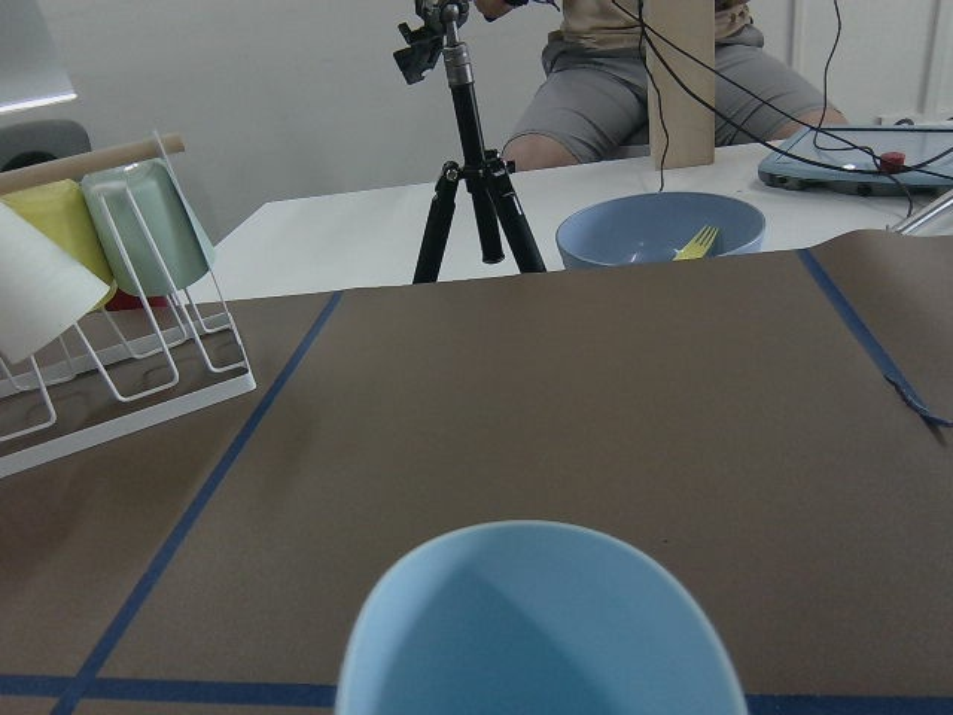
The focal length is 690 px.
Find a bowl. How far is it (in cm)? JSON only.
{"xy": [630, 230], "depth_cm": 74.5}
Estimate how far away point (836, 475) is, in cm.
34.3
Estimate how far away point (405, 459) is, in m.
0.408
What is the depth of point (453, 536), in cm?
18.8
